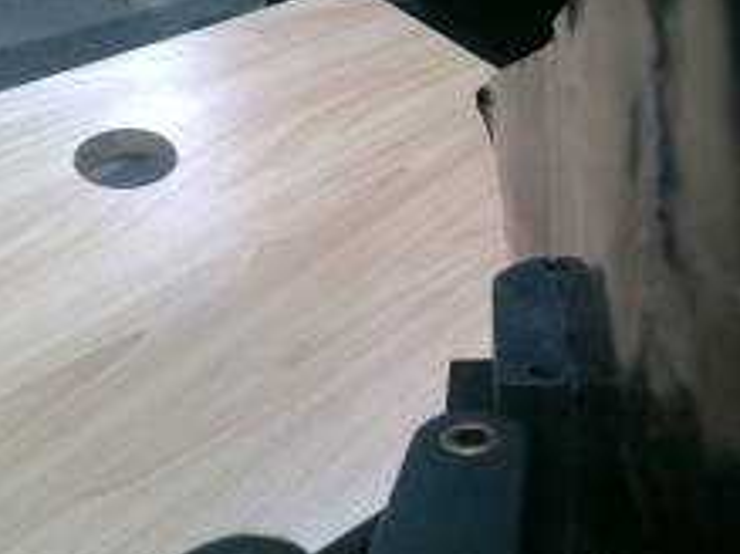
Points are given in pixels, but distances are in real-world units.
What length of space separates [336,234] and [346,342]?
71 mm

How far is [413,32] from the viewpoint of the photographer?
538mm

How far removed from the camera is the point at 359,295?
1.189ft

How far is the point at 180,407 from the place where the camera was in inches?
12.33

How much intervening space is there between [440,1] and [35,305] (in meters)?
1.324

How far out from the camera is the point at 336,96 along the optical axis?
472mm

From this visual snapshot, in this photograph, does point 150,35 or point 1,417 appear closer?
point 1,417

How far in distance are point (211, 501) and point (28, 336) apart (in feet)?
0.360

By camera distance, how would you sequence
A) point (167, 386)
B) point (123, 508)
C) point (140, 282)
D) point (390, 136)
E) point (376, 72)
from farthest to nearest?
1. point (376, 72)
2. point (390, 136)
3. point (140, 282)
4. point (167, 386)
5. point (123, 508)

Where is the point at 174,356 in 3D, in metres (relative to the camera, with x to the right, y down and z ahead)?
(-0.081, 0.034, 0.329)

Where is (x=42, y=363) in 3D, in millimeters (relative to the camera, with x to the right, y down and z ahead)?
(-131, 35, 322)

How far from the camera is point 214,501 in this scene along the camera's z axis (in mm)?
287

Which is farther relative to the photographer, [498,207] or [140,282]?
[498,207]

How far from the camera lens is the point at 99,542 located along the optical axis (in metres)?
0.274

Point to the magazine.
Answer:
[657,214]

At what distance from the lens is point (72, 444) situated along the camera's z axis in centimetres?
29.8

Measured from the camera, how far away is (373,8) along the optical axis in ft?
1.823

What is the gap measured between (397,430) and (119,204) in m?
0.184
